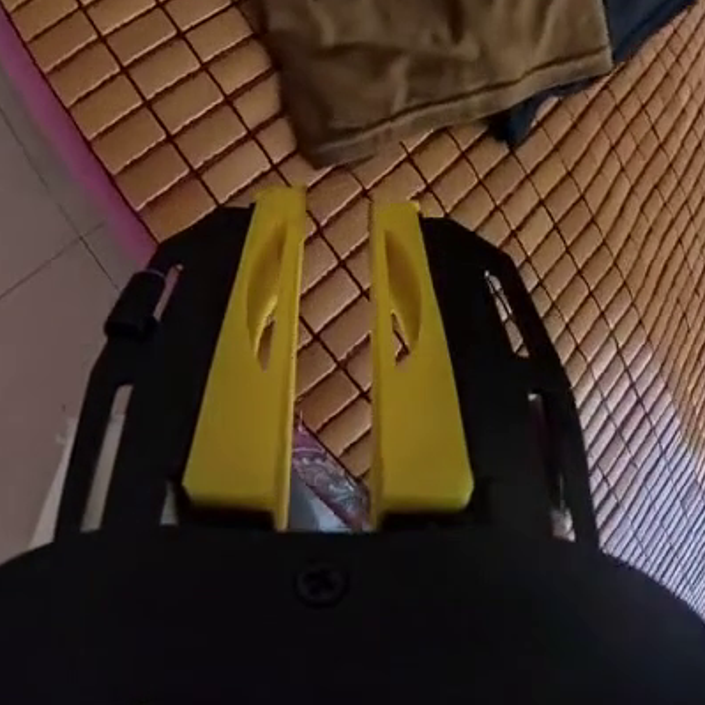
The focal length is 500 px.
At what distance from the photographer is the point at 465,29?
25.4 centimetres

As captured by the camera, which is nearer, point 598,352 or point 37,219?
point 598,352

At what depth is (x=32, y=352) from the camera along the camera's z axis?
67.4 cm

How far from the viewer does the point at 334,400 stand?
31.0 centimetres

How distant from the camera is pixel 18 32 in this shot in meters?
0.20

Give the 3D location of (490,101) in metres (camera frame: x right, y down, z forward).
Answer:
(0.094, -0.160, 0.290)

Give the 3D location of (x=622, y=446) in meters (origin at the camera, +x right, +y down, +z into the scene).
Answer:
(0.258, 0.105, 0.454)

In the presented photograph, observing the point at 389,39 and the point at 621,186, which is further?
the point at 621,186

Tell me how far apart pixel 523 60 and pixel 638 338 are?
290mm

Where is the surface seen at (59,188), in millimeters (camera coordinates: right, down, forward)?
(-447, -222, 643)

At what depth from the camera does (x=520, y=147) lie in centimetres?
33.8

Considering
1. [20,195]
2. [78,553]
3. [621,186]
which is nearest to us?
[78,553]

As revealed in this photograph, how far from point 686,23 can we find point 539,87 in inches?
15.46

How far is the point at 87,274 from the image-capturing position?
68.8cm

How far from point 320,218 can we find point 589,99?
0.925 feet

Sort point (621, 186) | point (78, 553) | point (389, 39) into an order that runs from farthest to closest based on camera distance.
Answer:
1. point (621, 186)
2. point (389, 39)
3. point (78, 553)

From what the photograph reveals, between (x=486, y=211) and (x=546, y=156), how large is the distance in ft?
0.27

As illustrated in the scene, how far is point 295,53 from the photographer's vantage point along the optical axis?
24.8 cm

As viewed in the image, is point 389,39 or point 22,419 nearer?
point 389,39

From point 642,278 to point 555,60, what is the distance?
240 mm

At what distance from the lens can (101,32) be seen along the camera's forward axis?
210 millimetres

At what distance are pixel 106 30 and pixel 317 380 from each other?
0.779 feet

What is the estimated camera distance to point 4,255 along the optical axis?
627 mm
